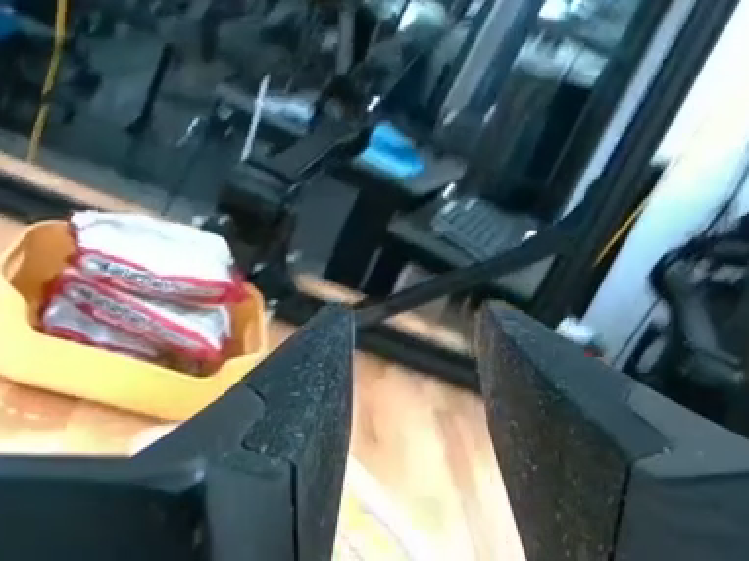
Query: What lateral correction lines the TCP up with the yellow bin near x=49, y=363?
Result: left: 22.9 cm
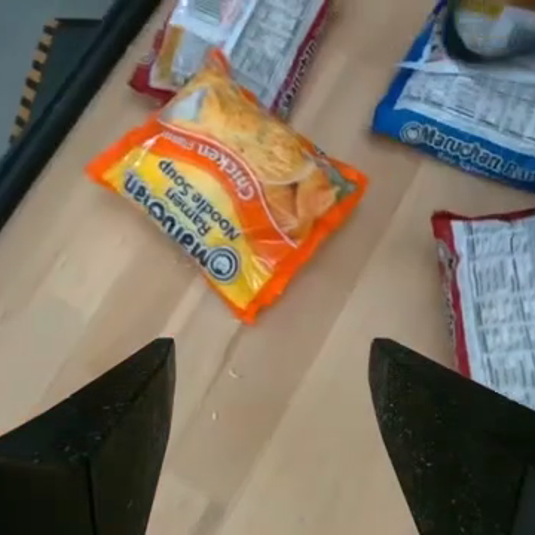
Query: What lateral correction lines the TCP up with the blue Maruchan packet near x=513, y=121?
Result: right: 16.9 cm
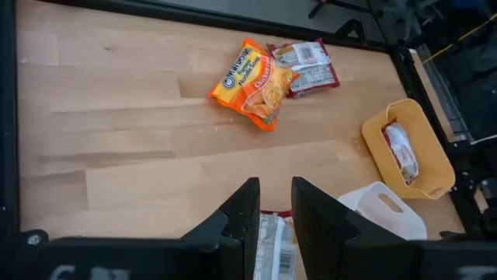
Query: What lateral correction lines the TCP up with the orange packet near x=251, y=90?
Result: left: 1.1 cm
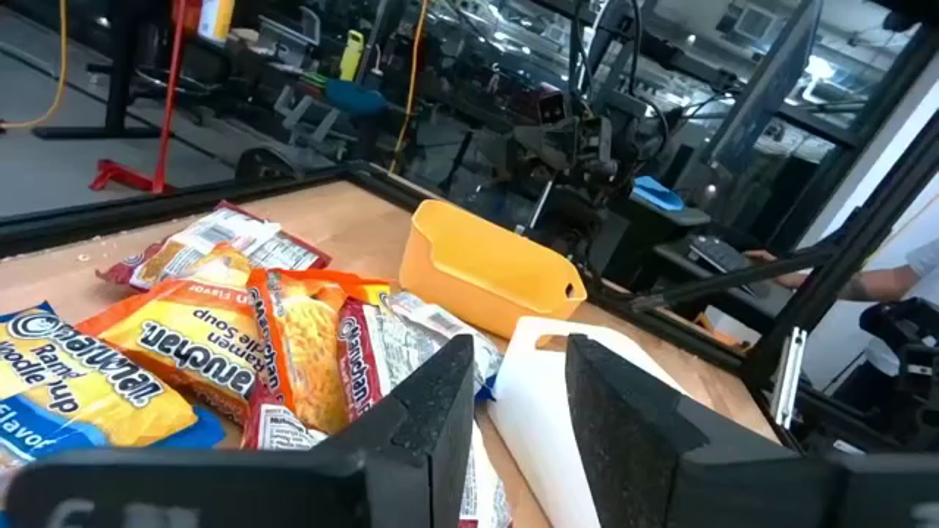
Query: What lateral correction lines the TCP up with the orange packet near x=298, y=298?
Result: left: 11.7 cm
